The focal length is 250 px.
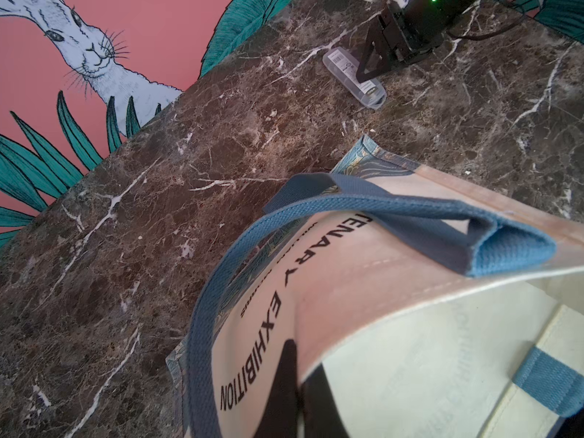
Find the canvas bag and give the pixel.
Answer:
(335,287)

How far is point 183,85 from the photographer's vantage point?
492 millimetres

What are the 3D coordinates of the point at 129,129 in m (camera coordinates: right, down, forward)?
(-0.310, -0.161, 0.474)

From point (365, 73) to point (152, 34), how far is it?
0.36 metres

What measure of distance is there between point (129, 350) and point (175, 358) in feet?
0.23

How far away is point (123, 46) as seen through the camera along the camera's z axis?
39.2 cm

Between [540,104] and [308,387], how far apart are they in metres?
0.55

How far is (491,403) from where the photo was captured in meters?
0.20

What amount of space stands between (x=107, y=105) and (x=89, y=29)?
4.17 inches

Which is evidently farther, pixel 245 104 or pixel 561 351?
pixel 245 104

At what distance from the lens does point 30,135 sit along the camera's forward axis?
1.260 feet

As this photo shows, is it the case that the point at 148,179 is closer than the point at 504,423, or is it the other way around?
the point at 504,423

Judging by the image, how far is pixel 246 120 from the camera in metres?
0.45

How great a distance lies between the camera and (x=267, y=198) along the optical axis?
40.2 cm

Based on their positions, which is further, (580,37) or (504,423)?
(580,37)

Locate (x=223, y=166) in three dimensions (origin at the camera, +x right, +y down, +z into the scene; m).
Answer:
(-0.119, -0.086, 0.428)

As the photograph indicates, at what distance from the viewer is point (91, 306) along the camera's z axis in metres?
0.39

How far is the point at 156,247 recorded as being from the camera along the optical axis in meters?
0.40
